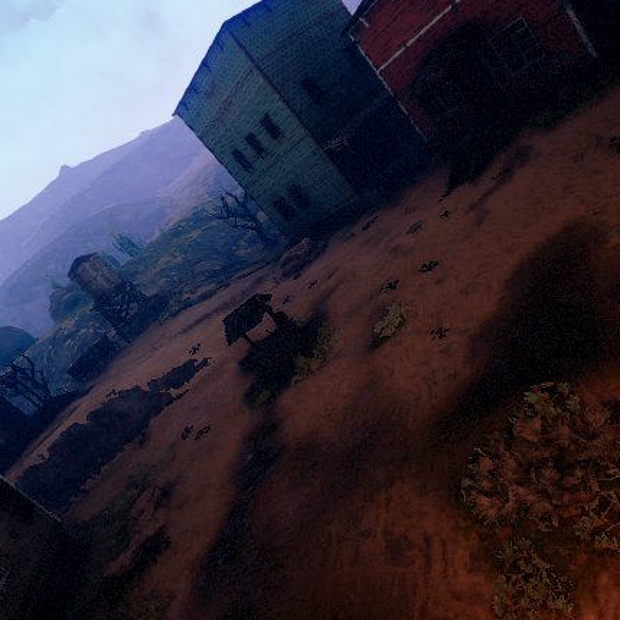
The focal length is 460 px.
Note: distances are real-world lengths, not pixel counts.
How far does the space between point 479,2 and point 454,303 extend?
36.8ft

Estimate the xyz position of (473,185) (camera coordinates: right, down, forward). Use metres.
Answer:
(5.63, -4.30, 15.54)

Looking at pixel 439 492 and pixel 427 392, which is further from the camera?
pixel 427 392

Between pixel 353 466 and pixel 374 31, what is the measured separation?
56.9 feet

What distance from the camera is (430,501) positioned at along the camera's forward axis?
669 centimetres

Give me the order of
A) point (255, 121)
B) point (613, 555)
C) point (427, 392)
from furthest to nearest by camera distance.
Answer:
point (255, 121) > point (427, 392) > point (613, 555)

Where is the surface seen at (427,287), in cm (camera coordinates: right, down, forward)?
(308, -60, 1198)

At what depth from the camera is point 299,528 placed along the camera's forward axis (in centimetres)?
841

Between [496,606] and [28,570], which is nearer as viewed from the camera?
[496,606]

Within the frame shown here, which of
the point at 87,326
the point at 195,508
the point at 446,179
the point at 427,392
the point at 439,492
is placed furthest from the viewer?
the point at 87,326

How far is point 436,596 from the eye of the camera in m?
5.64

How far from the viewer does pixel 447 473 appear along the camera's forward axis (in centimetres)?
683

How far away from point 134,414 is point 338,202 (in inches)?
580

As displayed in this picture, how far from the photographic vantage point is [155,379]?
22.1 meters

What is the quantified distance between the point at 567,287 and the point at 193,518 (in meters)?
9.79

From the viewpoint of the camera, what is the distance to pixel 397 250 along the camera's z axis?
1584 cm

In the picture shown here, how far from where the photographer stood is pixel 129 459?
63.9ft

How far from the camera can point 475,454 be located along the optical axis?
671 cm

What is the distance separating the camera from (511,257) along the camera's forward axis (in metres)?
10.2

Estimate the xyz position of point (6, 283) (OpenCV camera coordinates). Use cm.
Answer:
(-5134, -466, 7933)

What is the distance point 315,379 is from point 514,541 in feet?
25.2

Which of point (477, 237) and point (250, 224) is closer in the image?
point (477, 237)

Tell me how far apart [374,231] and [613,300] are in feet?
44.3
